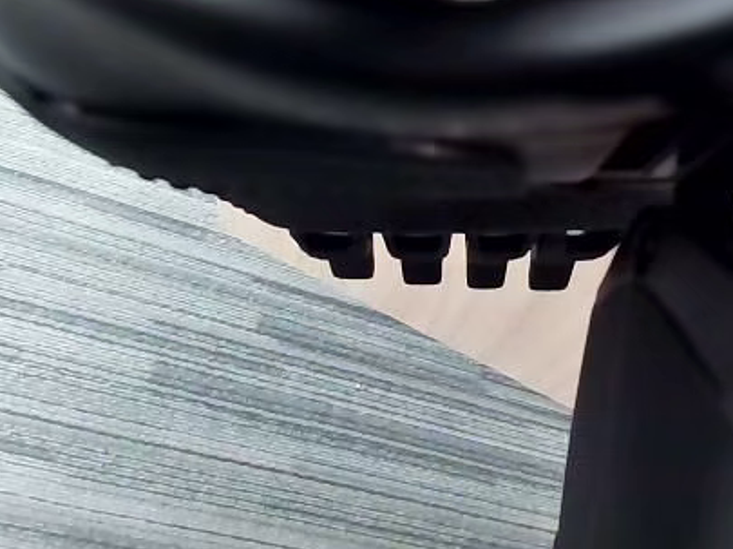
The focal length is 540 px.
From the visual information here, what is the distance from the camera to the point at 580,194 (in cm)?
6.1

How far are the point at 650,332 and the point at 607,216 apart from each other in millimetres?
18

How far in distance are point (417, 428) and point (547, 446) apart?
149 millimetres

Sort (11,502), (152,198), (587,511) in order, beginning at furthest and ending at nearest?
(152,198) → (11,502) → (587,511)

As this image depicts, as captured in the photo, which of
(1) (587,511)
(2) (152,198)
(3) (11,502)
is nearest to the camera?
(1) (587,511)

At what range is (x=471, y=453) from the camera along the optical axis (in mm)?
542

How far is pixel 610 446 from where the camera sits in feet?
0.189

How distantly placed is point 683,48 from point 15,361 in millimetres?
593

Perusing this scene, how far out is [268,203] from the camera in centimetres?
8.0

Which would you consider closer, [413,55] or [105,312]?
[413,55]

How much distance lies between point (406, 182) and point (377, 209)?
1.4 centimetres

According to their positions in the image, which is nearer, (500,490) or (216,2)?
(216,2)

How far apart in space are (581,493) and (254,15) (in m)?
0.065

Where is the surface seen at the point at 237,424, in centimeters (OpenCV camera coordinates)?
(-11.9, 14.3, 52.5)

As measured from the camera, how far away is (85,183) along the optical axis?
616 mm

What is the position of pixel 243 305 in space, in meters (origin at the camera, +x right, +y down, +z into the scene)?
(-0.123, 0.033, 0.581)

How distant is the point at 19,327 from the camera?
21.21 inches

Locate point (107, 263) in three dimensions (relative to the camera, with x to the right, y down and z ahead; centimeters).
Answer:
(-24.8, -0.8, 58.0)

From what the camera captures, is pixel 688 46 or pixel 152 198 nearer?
pixel 688 46

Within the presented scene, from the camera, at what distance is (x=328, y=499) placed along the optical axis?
1.654 feet

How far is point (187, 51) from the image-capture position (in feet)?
0.163

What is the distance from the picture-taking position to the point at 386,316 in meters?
0.597

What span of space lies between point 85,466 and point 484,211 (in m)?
0.520
